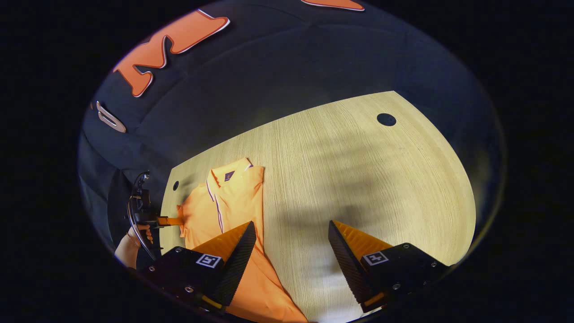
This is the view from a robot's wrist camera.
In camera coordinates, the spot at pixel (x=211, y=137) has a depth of 0.462 m.
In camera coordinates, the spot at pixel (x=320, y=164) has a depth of 0.296 m.
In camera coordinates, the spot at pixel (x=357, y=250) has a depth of 0.079 m.
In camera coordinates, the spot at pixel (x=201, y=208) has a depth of 0.360 m.
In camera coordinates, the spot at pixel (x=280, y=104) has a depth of 0.390 m.
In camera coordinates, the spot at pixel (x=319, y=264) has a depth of 0.182 m.
